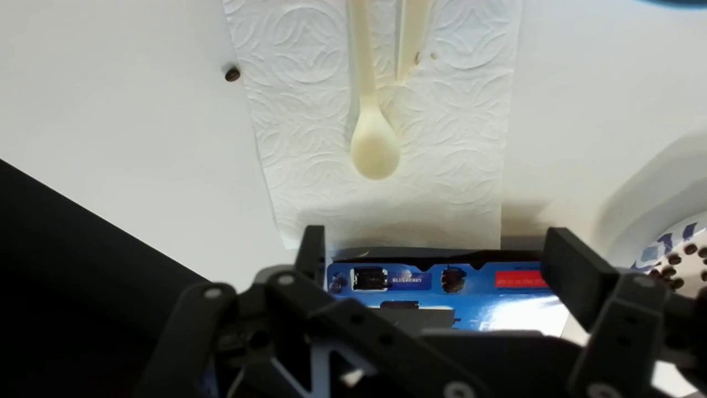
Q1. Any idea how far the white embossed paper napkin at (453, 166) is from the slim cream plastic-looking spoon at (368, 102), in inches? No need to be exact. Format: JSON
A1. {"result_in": 3}

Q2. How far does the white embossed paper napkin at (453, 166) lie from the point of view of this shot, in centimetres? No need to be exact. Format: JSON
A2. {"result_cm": 30}

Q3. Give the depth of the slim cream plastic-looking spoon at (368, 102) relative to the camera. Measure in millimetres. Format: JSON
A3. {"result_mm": 275}

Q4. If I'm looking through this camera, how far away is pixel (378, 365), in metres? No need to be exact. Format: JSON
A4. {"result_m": 0.08}

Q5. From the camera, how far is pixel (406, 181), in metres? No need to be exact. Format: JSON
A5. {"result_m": 0.31}

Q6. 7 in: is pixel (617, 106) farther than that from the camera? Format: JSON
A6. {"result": true}

